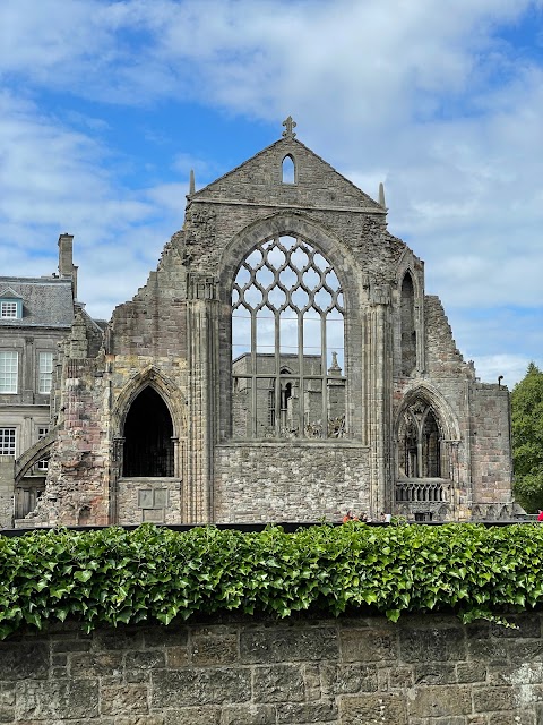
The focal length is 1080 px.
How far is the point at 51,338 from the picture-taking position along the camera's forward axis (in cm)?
4612

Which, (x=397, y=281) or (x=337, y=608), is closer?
(x=337, y=608)

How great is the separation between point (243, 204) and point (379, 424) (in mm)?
7232

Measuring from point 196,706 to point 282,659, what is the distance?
0.83m

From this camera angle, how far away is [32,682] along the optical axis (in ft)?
28.8

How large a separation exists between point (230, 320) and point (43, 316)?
1917 cm

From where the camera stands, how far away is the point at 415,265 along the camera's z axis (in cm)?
3175

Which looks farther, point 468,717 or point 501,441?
point 501,441

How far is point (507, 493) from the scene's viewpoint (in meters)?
31.3

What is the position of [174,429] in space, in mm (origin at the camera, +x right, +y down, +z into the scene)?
(-2591, 1803, 28875)

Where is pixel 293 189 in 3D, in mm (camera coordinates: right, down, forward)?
(632, -4944, 30891)

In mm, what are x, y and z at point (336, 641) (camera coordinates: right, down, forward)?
(573, 2456, 9492)

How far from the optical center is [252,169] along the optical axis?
30734mm

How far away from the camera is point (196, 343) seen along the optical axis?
29.0 m

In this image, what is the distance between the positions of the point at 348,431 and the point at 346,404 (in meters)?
0.74

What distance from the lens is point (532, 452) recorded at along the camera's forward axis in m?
48.2

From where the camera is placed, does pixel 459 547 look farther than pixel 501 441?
No

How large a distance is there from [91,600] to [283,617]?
1.65 meters

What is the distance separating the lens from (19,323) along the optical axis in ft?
151

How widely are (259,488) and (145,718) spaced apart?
796 inches

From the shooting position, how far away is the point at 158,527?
10.5m
